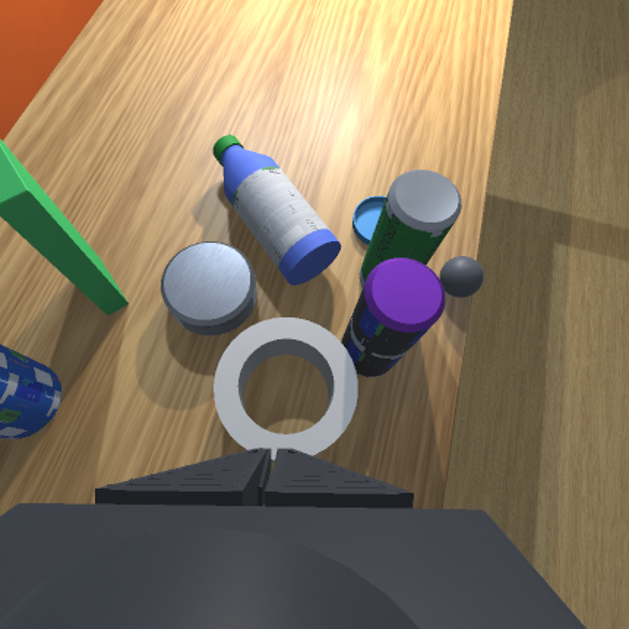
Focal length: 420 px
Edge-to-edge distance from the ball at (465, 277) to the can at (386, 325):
6.7 cm
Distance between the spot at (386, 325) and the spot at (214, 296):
17.0 cm
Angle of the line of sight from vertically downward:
22°
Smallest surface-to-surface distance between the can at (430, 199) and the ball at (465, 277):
2.3 cm
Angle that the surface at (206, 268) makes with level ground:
0°
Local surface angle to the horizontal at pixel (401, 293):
0°
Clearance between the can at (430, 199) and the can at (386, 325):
2.5 cm
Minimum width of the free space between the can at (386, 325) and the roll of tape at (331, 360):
0.4 cm
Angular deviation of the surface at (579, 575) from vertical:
90°
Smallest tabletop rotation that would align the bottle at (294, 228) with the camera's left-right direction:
55°
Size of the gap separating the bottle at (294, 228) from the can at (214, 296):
1.9 cm
